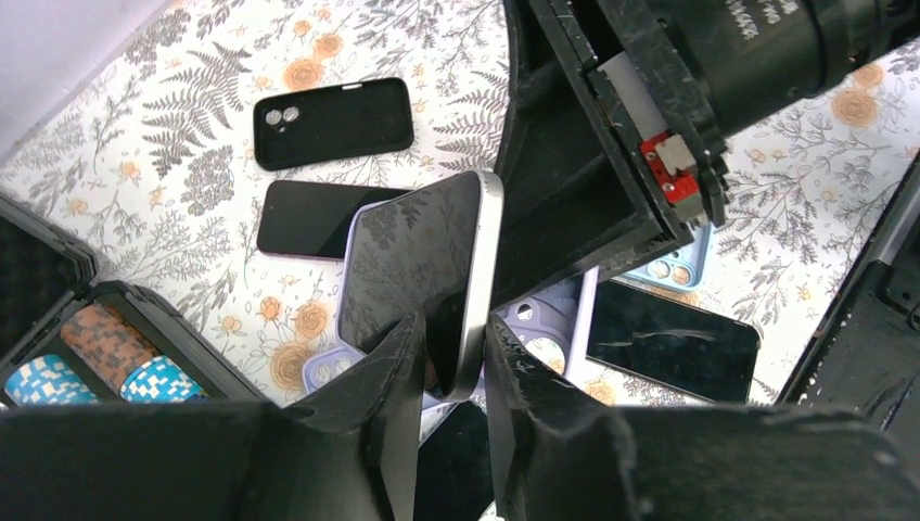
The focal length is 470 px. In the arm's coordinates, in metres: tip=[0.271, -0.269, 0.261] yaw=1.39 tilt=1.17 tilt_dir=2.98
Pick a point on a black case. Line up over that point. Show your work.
Black case: pixel (49, 265)
Where the gripper would land: (455, 324)
Gap right in the picture ≈ -0.329 m
Gap up in the picture ≈ 0.081 m
Picture right, in the arm's axes = (cos(yaw), sin(yaw)) = (cos(1.39), sin(1.39)) = (0.180, 0.984)
Picture up, in the arm's axes = (-sin(yaw), cos(yaw)) = (-0.984, 0.180)
Move = gap right × picture right + gap up × picture up = -0.329 × (0.180, 0.984) + 0.081 × (-0.984, 0.180) = (-0.139, -0.309) m
Goal = tip + move = (0.271, -0.269) + (-0.139, -0.309) = (0.132, -0.578) m
Distance to move = √((-0.139)² + (-0.309)²) = 0.339 m
Lined up to begin with (within 0.02 m)? 0.339 ≥ 0.02, so no
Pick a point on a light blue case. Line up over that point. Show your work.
Light blue case: pixel (675, 271)
Where the gripper would land: (455, 324)
Gap right in the picture ≈ 0.175 m
Gap up in the picture ≈ 0.087 m
Picture right, in the arm's axes = (cos(yaw), sin(yaw)) = (cos(1.39), sin(1.39)) = (0.180, 0.984)
Picture up, in the arm's axes = (-sin(yaw), cos(yaw)) = (-0.984, 0.180)
Move = gap right × picture right + gap up × picture up = 0.175 × (0.180, 0.984) + 0.087 × (-0.984, 0.180) = (-0.054, 0.188) m
Goal = tip + move = (0.271, -0.269) + (-0.054, 0.188) = (0.217, -0.081) m
Distance to move = √((-0.054)² + 0.188²) = 0.196 m
Lined up to begin with (within 0.02 m)? 0.196 ≥ 0.02, so no
